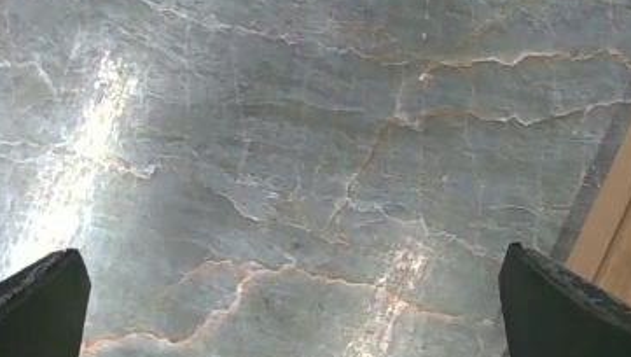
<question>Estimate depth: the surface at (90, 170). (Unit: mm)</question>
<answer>It's roughly 257mm from the lens.</answer>
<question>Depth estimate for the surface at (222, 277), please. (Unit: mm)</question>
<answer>It's roughly 267mm from the lens.</answer>
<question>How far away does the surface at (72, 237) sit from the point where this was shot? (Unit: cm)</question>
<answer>25.8cm.</answer>
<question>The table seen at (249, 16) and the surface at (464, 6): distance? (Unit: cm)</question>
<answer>Best guess: 7.6cm.</answer>
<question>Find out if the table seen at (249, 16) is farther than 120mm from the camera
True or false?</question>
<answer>true</answer>
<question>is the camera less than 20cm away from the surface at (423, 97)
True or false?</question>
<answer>false</answer>
